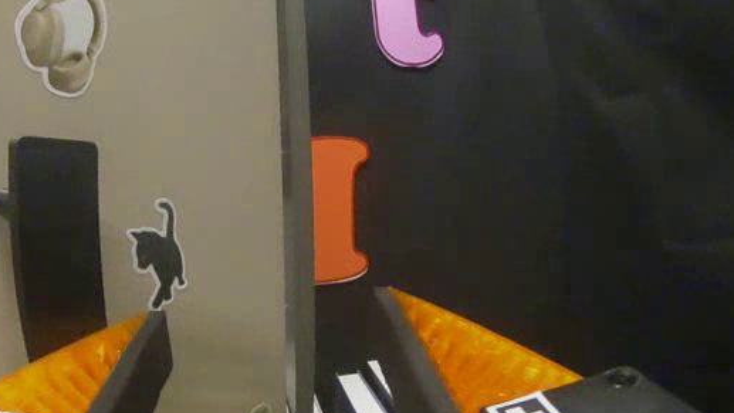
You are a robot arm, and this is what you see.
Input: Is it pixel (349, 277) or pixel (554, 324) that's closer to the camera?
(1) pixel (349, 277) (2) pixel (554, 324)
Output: 1
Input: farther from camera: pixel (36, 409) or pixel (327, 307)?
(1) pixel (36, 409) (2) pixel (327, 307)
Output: 2
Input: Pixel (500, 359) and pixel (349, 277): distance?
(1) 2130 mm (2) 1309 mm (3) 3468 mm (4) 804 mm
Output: 4
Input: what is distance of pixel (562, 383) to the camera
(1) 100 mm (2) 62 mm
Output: 1
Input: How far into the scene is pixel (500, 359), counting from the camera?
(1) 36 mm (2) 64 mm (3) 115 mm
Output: 3
